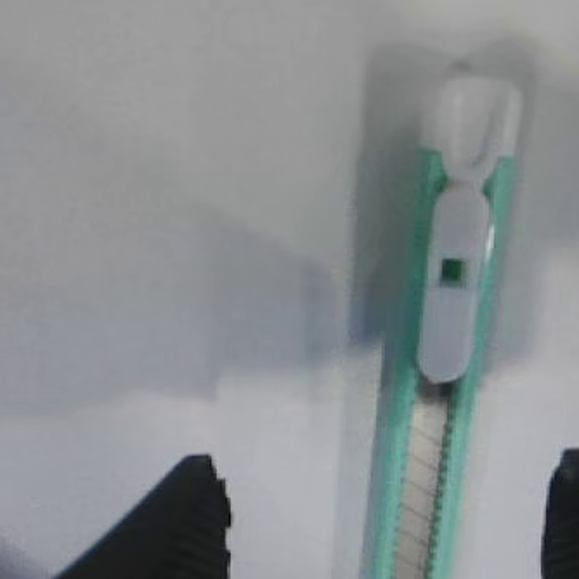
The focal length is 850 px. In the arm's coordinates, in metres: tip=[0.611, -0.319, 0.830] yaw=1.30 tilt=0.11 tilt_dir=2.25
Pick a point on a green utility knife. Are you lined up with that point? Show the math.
Green utility knife: pixel (474, 122)
Going straight down, the gripper lands at: (364, 377)
Offset right in the image: about 0.017 m
Offset up in the image: about 0.046 m
Image right, in the arm's axes = (cos(yaw), sin(yaw)) = (cos(1.30), sin(1.30)) = (0.267, 0.964)
Image up, in the arm's axes = (-sin(yaw), cos(yaw)) = (-0.964, 0.267)
Move = offset right * image right + offset up * image up = 0.017 * (0.267, 0.964) + 0.046 * (-0.964, 0.267) = (-0.040, 0.029) m
New position = tip + move = (0.611, -0.319) + (-0.040, 0.029) = (0.571, -0.290) m
Length of the move = sqrt((-0.040)^2 + 0.029^2) = 0.049 m
Lined up (within 0.02 m)? 0.049 >= 0.02, so no
